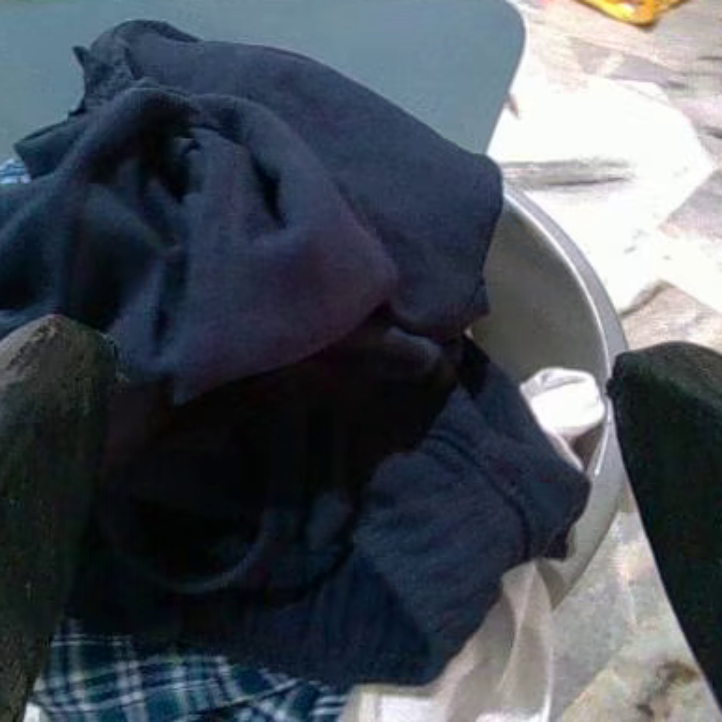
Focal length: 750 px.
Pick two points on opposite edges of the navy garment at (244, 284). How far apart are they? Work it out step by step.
Actual size ≈ 22.3 cm
Opposite edges: (137, 641), (312, 62)
Apparent size = √((312 − 137)² + (641 − 62)²) = 605 px
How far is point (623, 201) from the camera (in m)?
1.292
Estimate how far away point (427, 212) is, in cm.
25.4
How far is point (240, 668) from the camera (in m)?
0.237
